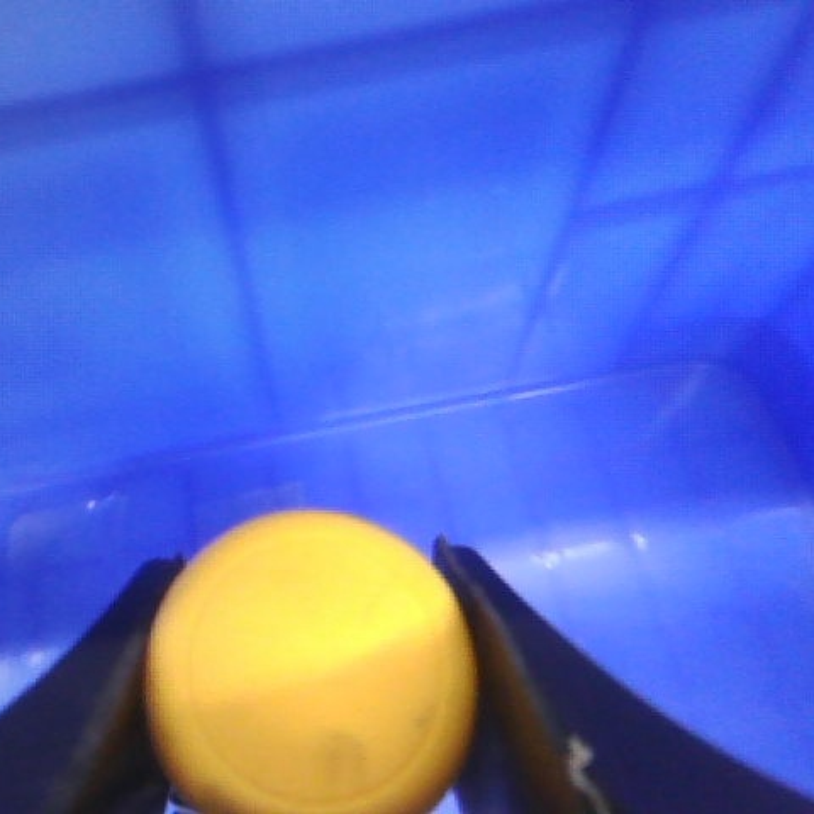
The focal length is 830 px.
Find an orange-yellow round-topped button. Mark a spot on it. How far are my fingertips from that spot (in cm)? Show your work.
Where the fingertips would meet: at (314, 616), depth ≈ 11.7 cm
Orange-yellow round-topped button: at (316, 679), depth ≈ 8.8 cm
Forward = object depth − fingertip depth = 8.8 − 11.7 = -2.9 cm
Right of the fingertips ≈ -0.1 cm
Down from the fingertips ≈ -0.1 cm
Distance = √(forward² + right² + down²) = √((-2.9)² + (-0.1)² + (-0.1)²) = 2.9 cm
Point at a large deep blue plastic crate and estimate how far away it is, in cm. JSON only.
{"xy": [126, 278], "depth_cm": 15.7}
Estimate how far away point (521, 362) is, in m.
0.217
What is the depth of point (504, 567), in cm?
21.5
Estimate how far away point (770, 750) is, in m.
0.195
